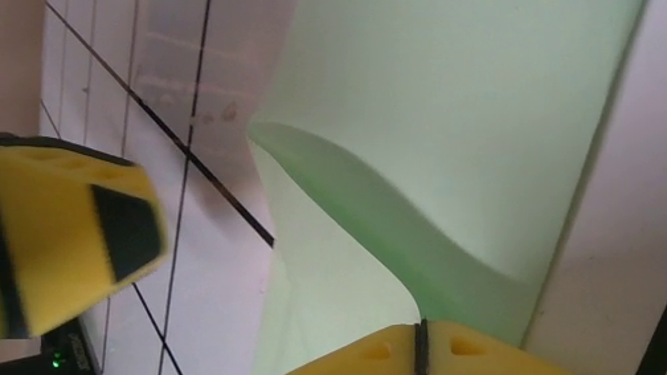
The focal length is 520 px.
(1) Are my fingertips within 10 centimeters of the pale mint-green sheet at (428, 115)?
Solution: yes
